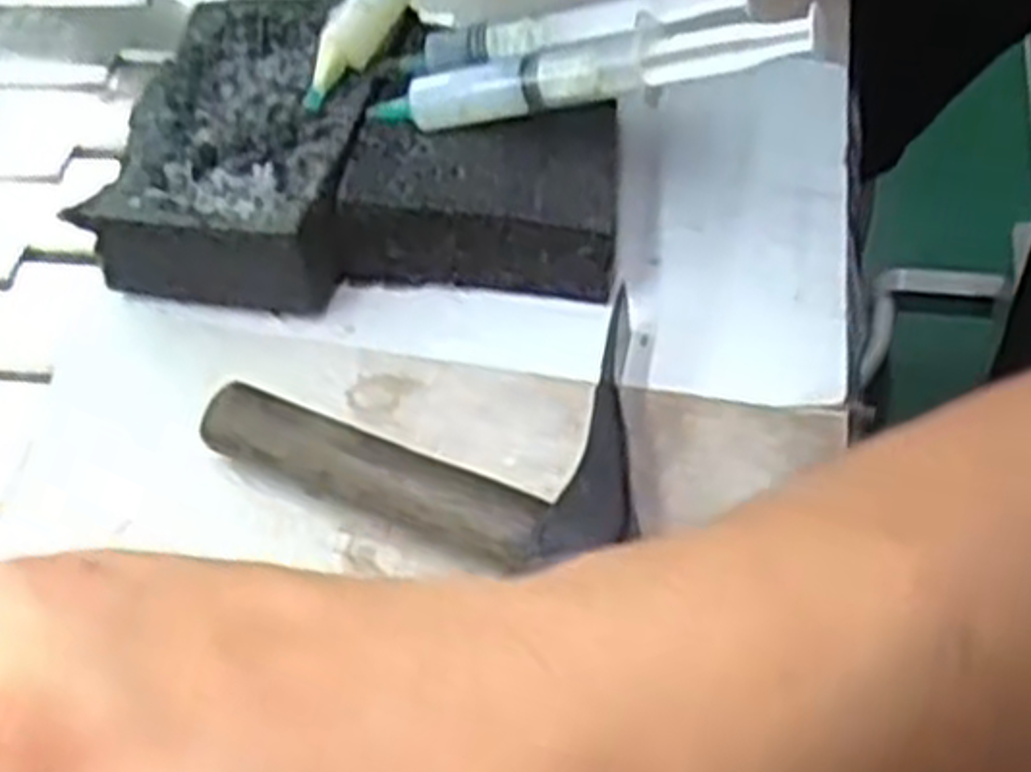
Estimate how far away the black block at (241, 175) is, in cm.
46.5
